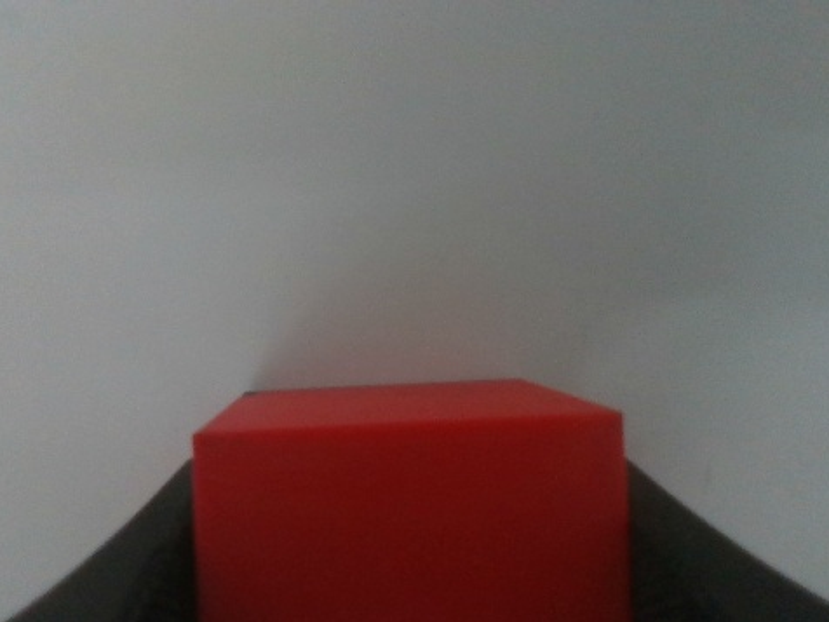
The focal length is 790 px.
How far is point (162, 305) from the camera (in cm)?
14.9
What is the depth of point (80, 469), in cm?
14.9
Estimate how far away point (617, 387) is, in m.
0.154
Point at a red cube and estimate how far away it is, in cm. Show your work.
Position in the image: (408, 506)
Endpoints: (194, 503), (626, 503)
Apparent span = 626 − 194 = 432 px
Actual span ≈ 5.3 cm
Distance from the camera = focal length × actual span ÷ apparent span = 790 × 5.3 ÷ 432 = 9.7 cm
